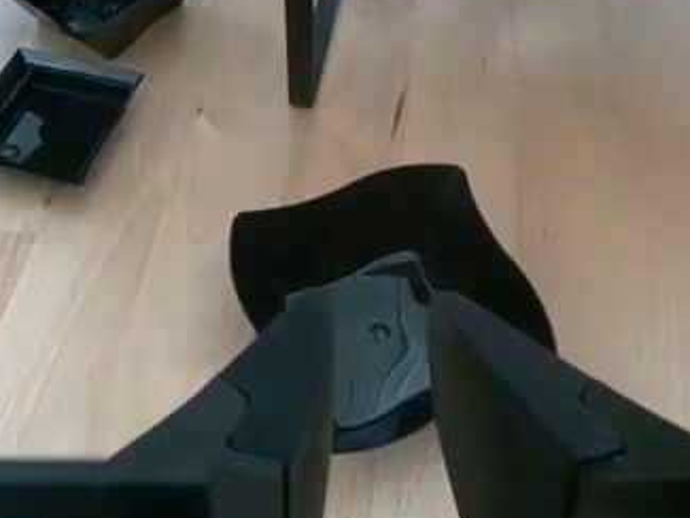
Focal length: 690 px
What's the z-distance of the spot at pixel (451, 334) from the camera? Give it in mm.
Close to 95 mm.
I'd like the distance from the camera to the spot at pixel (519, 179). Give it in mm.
I'd estimate 285 mm.
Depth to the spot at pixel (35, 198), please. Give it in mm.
Close to 275 mm.
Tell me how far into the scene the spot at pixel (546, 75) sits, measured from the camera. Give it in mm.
It's roughly 317 mm from the lens.
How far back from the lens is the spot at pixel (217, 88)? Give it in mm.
I'd estimate 308 mm.
